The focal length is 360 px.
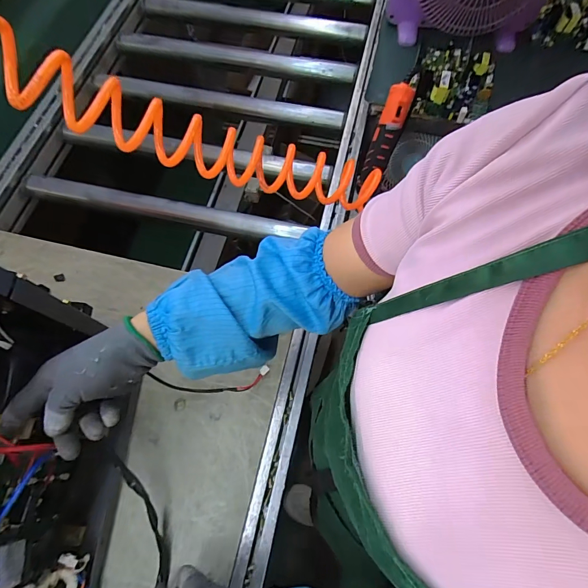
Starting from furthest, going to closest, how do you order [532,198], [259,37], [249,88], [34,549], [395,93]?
[249,88] > [259,37] > [395,93] > [34,549] > [532,198]

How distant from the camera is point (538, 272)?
18.1 cm

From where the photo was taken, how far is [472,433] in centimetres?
19.7

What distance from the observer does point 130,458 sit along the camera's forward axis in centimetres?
50.3

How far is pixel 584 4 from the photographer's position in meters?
0.76

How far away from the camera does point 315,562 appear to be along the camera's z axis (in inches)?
40.89

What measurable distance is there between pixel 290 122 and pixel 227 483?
2.326ft

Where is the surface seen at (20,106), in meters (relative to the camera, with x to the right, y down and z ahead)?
(-0.219, -0.150, 0.286)

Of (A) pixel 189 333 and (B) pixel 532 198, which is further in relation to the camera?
(A) pixel 189 333

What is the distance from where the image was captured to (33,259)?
0.62 m

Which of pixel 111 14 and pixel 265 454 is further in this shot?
pixel 111 14

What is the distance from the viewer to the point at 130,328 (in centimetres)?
34.5

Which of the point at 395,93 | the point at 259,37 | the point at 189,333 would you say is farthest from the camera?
the point at 259,37

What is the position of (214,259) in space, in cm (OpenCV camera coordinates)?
(-18.2, -8.0, 82.0)

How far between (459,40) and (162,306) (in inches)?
31.78

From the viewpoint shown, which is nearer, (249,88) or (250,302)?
(250,302)

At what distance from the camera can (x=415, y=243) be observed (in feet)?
0.82

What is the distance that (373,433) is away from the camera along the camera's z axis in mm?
243

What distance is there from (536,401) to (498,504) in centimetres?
5.9

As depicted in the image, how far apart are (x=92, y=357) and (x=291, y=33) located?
2.891ft

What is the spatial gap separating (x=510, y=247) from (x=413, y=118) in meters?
0.62

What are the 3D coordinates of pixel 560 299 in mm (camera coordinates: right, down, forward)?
(129, 3, 174)

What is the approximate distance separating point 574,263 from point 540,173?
5.4 cm
